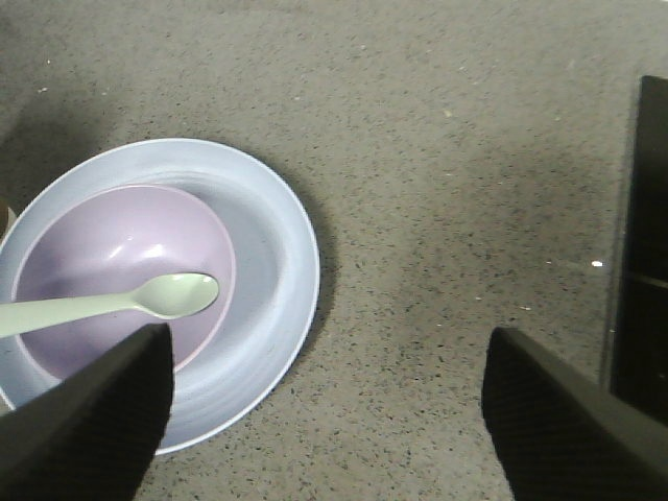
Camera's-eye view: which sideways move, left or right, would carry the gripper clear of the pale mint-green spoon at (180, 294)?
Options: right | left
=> right
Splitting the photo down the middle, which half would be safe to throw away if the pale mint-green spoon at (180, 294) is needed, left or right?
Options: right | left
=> right
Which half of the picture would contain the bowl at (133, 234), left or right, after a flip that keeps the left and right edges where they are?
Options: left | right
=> left
